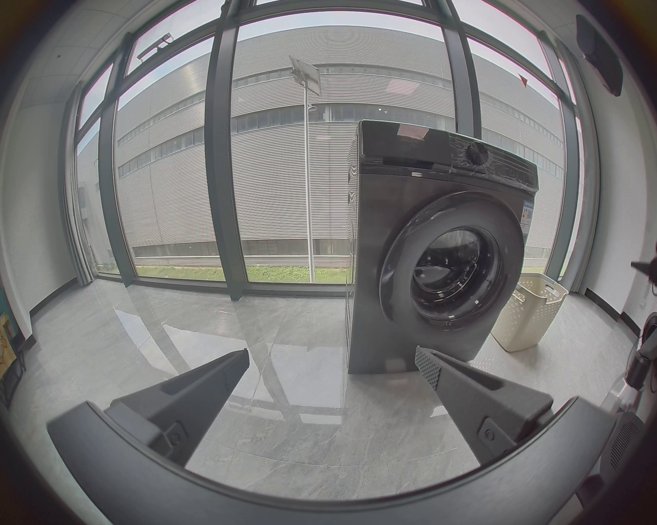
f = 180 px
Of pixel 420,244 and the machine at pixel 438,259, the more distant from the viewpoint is the machine at pixel 438,259.
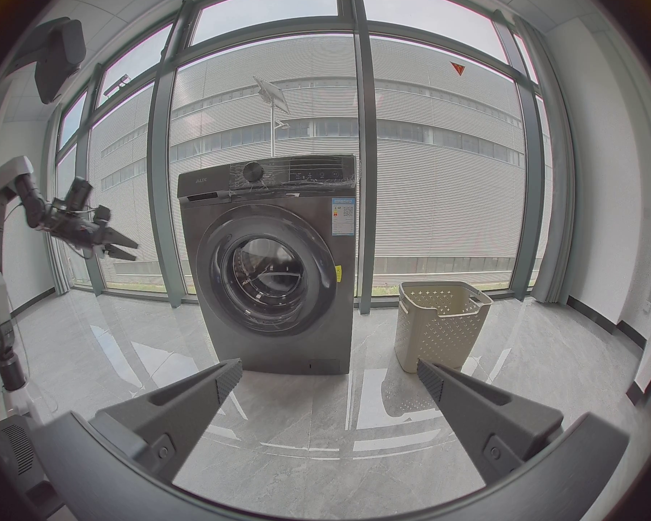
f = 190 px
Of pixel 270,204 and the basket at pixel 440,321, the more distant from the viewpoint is the basket at pixel 440,321.
